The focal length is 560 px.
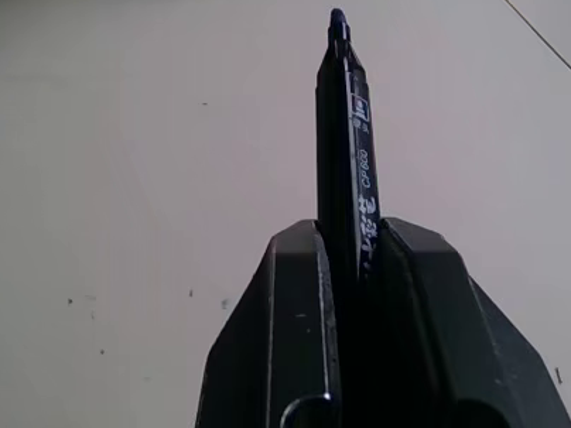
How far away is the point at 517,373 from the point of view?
6.1 cm

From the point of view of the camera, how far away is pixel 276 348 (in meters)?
0.06

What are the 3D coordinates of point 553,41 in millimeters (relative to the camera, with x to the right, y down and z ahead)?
(144, -93, 302)

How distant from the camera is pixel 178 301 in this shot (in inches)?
7.95

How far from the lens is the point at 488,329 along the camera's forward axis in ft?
0.21

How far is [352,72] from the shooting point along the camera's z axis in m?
0.10

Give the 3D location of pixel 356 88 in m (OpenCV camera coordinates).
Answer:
(0.013, -0.023, 0.104)

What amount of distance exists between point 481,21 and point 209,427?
300 mm

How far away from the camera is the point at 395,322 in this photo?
0.07 meters

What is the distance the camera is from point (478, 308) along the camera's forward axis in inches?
2.62

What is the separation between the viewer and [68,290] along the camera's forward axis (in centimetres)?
19.9

